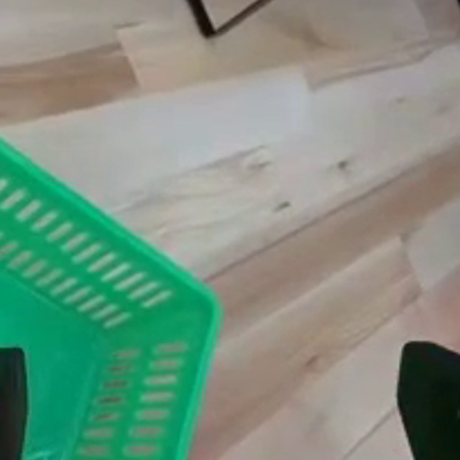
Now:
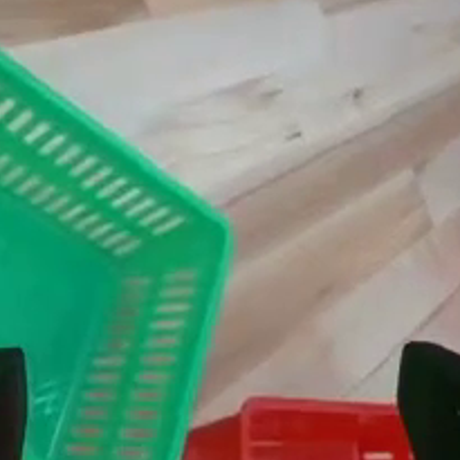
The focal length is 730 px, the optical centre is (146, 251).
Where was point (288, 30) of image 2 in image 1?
[275, 104]
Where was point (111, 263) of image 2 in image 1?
[101, 336]
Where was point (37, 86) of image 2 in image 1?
[26, 165]
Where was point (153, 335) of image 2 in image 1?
[142, 407]
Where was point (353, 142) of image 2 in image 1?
[340, 211]
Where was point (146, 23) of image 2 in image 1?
[138, 99]
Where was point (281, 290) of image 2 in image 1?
[271, 359]
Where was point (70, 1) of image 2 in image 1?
[64, 80]
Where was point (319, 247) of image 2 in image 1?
[308, 316]
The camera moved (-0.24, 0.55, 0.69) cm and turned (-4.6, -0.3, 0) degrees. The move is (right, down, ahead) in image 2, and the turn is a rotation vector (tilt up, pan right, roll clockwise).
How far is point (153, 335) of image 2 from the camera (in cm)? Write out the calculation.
In image 1: (142, 407)
Lens distortion: small
Corrected for the turn = (142, 407) rotated by (4.6, 0.3, 0) degrees = (146, 347)
Disparity in y = 347 - 335 = 12 px
Pixels from centre = 347 - 251 = 96 px
Depth = (focal length * move down - pixels from centre * move ahead) / disparity = (730 * 0.55 - 96 * 0.69) / 12 = (401.5 - 66.24) / 12 = 335.26 / 12 = 27.9 cm
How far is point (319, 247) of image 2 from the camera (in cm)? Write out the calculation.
In image 1: (308, 316)
Lens distortion: small
Corrected for the turn = (308, 316) rotated by (4.6, 0.3, 0) degrees = (311, 257)
Disparity in y = 257 - 247 = 10 px
Pixels from centre = 257 - 251 = 6 px
Depth = (focal length * move down - pixels from centre * move ahead) / disparity = (730 * 0.55 - 6 * 0.69) / 10 = (401.5 - 4.14) / 10 = 397.36 / 10 = 39.7 cm
